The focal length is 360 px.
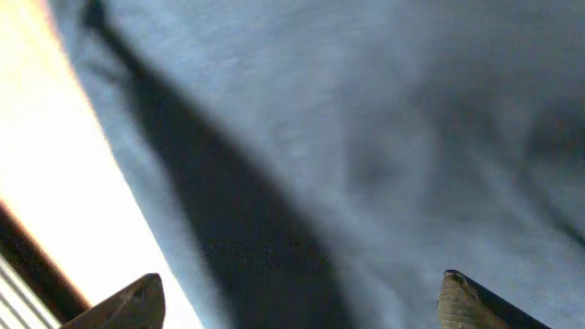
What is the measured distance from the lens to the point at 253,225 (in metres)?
0.196

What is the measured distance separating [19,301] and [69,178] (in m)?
0.104

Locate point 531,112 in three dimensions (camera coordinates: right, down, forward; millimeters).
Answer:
(98, -22, 143)

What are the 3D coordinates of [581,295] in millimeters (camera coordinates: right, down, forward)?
(129, 59, 154)

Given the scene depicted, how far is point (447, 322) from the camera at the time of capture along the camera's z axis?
0.283 ft

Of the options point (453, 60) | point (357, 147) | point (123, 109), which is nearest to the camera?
point (453, 60)

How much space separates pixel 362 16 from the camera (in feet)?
0.505

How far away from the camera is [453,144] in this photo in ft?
0.509

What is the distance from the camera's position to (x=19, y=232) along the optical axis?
0.846 ft

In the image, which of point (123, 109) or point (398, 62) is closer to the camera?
point (398, 62)

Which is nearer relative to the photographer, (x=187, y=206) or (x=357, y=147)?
(x=357, y=147)

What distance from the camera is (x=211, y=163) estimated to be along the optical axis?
0.194 m

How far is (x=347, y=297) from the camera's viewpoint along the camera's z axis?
0.189 metres

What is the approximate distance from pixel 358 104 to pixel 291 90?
33 millimetres

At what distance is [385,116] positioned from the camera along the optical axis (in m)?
0.161

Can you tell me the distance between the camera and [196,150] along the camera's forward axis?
0.195 meters

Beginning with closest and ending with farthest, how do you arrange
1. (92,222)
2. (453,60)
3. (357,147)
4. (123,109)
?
(453,60) < (357,147) < (123,109) < (92,222)

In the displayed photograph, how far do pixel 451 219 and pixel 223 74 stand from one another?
0.428ft

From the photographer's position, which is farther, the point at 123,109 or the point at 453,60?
the point at 123,109

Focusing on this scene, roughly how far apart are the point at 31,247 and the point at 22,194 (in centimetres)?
4.2

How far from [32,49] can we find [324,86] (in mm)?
178

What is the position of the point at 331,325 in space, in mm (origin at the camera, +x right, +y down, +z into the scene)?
(22, 90, 196)

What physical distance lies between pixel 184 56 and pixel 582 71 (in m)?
0.176
